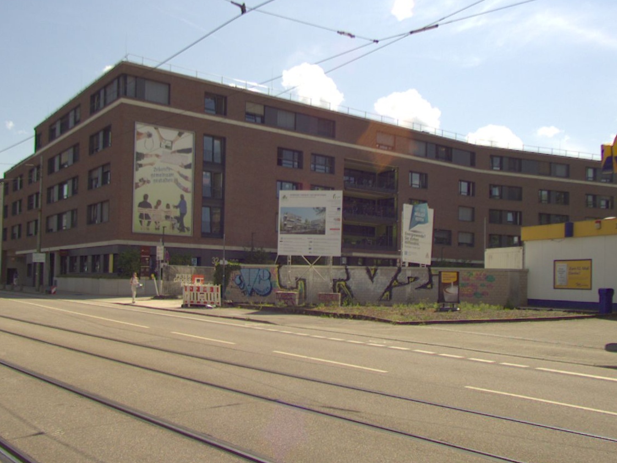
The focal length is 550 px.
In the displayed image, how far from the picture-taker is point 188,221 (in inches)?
1738

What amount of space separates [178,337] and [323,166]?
1637 inches

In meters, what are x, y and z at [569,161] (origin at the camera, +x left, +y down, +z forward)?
(-32.82, -8.53, 72.43)

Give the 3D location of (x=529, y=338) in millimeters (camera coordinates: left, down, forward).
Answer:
(-6036, 2875, 15380)

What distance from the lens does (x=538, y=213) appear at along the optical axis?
230 ft

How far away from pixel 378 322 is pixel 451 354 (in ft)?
23.9

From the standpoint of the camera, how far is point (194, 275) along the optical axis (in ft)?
114

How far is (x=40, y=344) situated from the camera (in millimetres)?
10820

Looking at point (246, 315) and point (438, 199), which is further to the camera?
point (438, 199)

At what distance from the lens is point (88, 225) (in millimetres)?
45745

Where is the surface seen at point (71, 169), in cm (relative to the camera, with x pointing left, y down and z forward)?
(2171, -548, 4931)

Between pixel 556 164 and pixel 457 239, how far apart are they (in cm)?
1861

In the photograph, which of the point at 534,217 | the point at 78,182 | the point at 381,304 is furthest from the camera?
the point at 534,217

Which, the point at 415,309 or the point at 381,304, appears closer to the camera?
the point at 415,309

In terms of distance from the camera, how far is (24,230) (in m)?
61.0

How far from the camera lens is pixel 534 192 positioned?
6981cm

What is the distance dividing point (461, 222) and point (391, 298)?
40846 millimetres

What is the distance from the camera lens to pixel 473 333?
16.6 meters

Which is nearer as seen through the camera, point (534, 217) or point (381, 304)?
point (381, 304)

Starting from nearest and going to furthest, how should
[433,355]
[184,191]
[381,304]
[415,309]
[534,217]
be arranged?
[433,355] → [415,309] → [381,304] → [184,191] → [534,217]

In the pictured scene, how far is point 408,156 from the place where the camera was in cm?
5978

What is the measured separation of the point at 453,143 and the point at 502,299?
137 ft

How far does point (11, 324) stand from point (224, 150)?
32.6 metres
